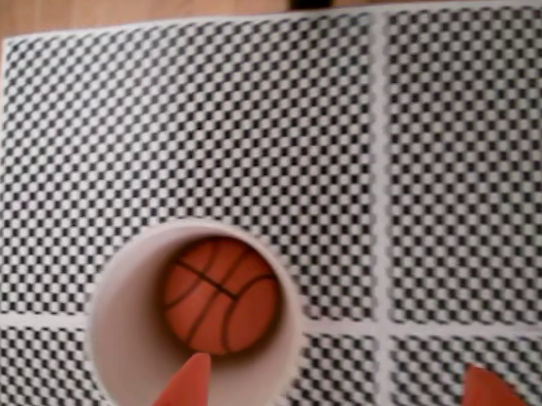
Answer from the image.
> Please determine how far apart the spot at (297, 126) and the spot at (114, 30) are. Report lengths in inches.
Around 6.0 in.
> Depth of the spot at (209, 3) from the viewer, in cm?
Roughly 79.6 cm.
